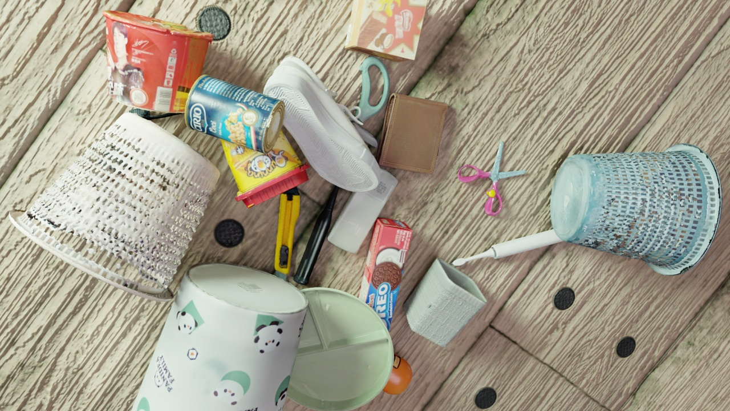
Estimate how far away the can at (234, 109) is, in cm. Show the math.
Edges: (187, 97), (281, 129)
Actual size across the line of sight ≈ 13.1 cm
Size in pixels = sqrt((281 - 187)^2 + (129 - 97)^2) = 99 px
Focal length ≈ 520 px
Distance = focal length * actual size / size in pixels = 520 * 13.1 / 99 = 68.8 cm
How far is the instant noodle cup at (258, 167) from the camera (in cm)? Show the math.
Edges: (236, 184), (308, 165)
Actual size across the line of sight ≈ 11.2 cm
Size in pixels = sqrt((308 - 236)^2 + (184 - 165)^2) = 74 px
Distance = focal length * actual size / size in pixels = 520 * 11.2 / 74 = 78.7 cm
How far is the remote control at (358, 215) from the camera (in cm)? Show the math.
Edges: (385, 170), (339, 247)
Actual size across the line of sight ≈ 15.1 cm
Size in pixels = sqrt((385 - 339)^2 + (247 - 170)^2) = 90 px
Distance = focal length * actual size / size in pixels = 520 * 15.1 / 90 = 87.2 cm
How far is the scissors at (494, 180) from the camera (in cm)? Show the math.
Edges: (463, 165), (499, 212)
Actual size across the line of sight ≈ 10.5 cm
Size in pixels = sqrt((499 - 463)^2 + (212 - 165)^2) = 59 px
Distance = focal length * actual size / size in pixels = 520 * 10.5 / 59 = 92.5 cm
